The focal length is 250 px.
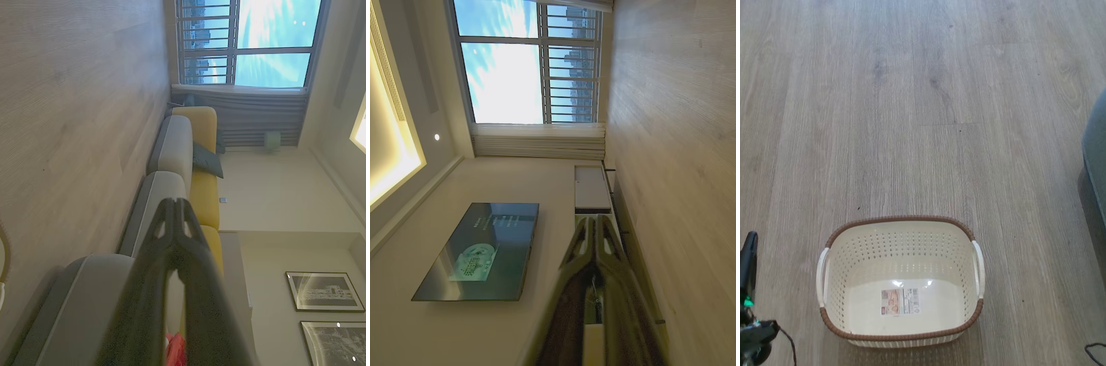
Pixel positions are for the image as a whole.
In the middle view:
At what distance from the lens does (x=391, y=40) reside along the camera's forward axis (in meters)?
3.253

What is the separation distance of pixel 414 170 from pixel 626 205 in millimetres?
2699

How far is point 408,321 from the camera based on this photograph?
185.5 cm

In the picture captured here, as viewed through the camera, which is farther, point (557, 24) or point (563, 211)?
point (557, 24)

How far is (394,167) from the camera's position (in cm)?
340.1

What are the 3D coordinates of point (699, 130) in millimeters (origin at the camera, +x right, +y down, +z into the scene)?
(587, -212, 944)

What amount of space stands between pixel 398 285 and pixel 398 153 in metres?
1.899

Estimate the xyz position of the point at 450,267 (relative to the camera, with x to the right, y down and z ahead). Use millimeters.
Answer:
(-777, 655, 2089)

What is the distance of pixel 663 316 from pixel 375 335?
71.87 inches

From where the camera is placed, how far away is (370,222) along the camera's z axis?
2830 mm

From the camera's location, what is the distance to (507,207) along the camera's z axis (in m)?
2.777

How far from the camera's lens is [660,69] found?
139.9 cm

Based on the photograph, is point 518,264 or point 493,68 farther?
point 493,68

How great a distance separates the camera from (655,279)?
1506mm

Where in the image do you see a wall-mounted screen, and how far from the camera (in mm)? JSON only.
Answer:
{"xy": [482, 249], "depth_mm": 2247}

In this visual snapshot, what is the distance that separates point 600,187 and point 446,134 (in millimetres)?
2834

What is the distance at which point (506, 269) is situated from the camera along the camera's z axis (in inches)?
79.28

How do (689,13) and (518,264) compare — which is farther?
(518,264)
